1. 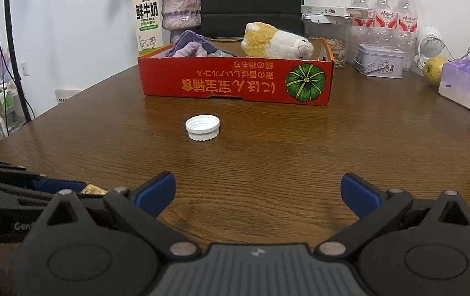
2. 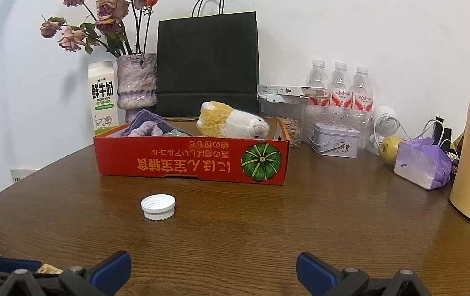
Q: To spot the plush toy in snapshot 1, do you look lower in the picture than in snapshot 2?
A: No
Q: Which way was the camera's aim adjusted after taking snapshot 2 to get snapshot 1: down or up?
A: Down
